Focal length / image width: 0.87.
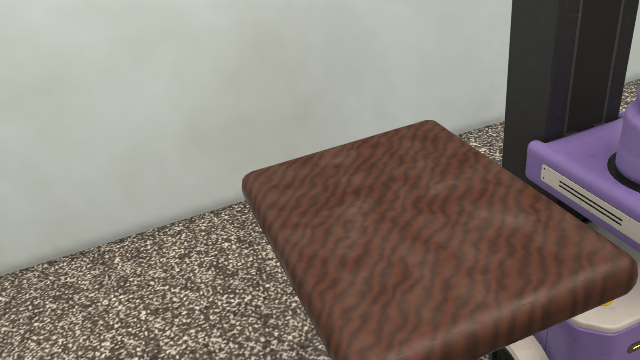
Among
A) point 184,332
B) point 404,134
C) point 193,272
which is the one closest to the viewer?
point 404,134

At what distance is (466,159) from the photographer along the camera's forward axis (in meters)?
0.739

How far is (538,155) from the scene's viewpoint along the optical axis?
3.164ft

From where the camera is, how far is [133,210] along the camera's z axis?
166.8cm

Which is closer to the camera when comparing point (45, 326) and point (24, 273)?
point (45, 326)

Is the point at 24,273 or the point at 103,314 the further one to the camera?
the point at 24,273

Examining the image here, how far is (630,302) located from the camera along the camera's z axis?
3.042 feet

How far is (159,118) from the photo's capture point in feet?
5.146

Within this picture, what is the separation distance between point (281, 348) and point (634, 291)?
718 millimetres

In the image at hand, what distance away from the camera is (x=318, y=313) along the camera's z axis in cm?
54.3

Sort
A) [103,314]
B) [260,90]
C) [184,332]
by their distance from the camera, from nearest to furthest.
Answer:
[184,332]
[103,314]
[260,90]

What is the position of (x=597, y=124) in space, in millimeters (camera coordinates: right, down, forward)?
(495, -99, 997)

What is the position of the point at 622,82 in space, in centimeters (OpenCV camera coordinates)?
(53.0, -17.1, 97.9)

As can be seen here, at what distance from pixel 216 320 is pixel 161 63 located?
693 mm

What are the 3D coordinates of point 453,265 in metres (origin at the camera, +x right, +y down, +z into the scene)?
(0.136, 0.087, 0.568)

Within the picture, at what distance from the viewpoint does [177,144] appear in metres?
1.624

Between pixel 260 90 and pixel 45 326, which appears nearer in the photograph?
pixel 45 326

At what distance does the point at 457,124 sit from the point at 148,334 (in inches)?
48.79

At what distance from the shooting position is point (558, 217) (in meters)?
0.614

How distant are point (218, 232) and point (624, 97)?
157.7cm

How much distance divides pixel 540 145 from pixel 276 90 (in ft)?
2.910

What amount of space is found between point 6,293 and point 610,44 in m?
1.570

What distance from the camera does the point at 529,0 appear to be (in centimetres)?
90.9
